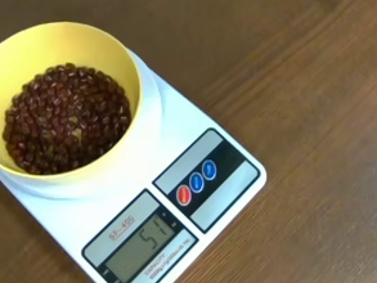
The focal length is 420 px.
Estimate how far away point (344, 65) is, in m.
0.386
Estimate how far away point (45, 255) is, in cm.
32.2
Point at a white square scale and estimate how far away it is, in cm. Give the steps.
Location: (166, 113)
Edge pixels: (62, 244), (199, 108)
Apparent size = sqrt((199 - 62)**2 + (244 - 108)**2) = 193 px
Real size ~ 15.1 cm
Distance from the camera = focal length * real size / apparent size = 420 * 15.1 / 193 = 32.9 cm
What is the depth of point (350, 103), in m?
0.370
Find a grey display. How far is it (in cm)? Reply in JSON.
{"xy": [140, 249], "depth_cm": 30.5}
